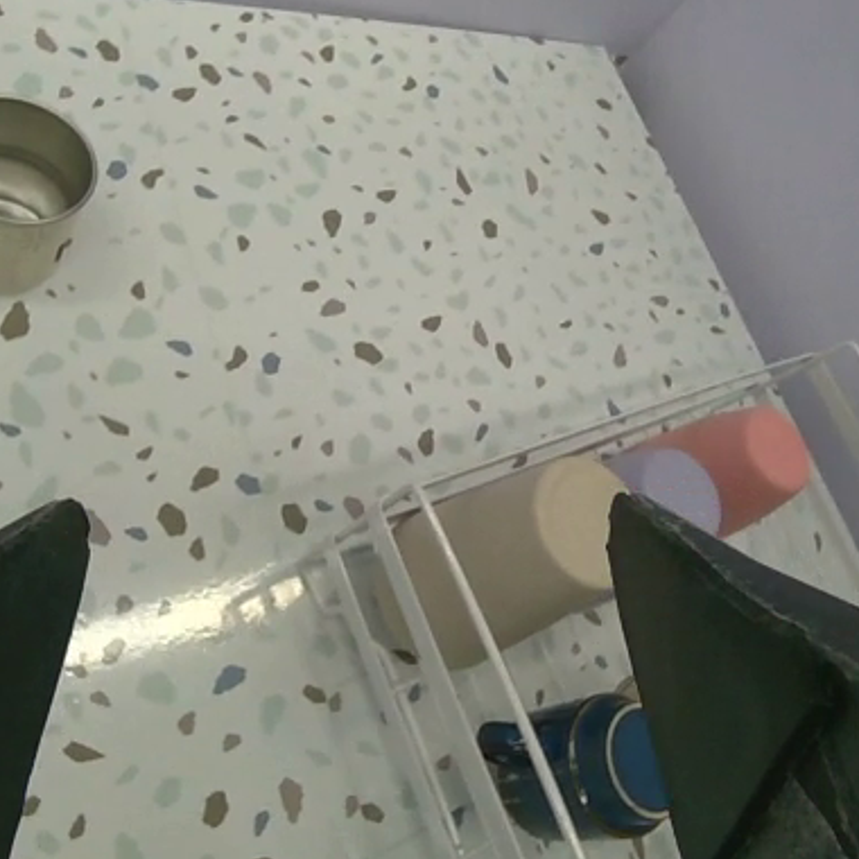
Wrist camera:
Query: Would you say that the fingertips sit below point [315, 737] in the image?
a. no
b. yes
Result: a. no
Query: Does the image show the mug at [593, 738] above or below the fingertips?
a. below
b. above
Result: a. below
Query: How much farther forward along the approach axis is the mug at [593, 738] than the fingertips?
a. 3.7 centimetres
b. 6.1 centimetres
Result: b. 6.1 centimetres
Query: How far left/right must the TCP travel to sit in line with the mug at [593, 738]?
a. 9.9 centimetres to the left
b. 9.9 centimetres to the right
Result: b. 9.9 centimetres to the right
